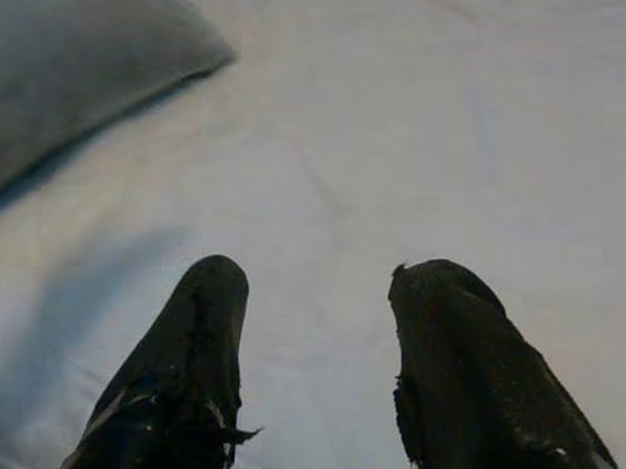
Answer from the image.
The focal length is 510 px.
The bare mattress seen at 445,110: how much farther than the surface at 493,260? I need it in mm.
Around 132 millimetres.
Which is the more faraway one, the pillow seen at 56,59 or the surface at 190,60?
The surface at 190,60.
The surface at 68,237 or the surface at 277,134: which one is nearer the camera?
The surface at 68,237.
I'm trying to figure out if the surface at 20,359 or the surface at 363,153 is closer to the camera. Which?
The surface at 20,359.
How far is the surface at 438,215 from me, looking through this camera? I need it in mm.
Around 363 millimetres.
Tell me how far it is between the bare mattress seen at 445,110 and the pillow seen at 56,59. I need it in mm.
Around 340 millimetres.
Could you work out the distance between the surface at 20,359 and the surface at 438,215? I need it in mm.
Around 307 millimetres.
